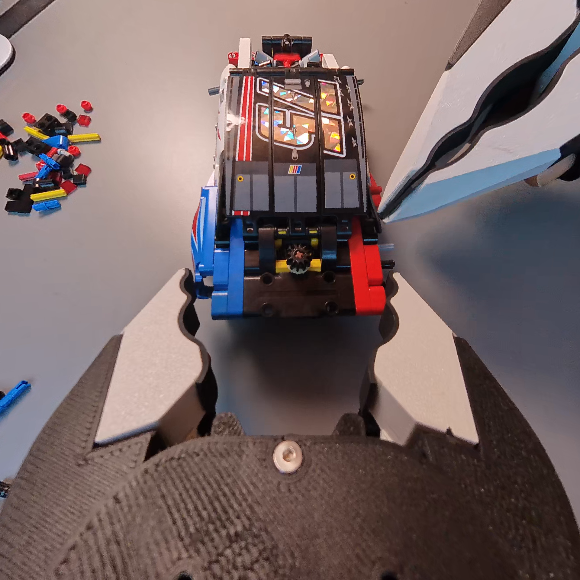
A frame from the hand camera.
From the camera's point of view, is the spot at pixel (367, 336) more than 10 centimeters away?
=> Yes
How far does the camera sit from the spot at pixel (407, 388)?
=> 6.8 centimeters
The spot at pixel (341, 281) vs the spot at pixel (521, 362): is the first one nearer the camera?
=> Yes
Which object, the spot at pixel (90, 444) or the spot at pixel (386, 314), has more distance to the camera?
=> The spot at pixel (386, 314)
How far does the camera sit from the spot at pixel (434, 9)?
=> 26.6 centimeters
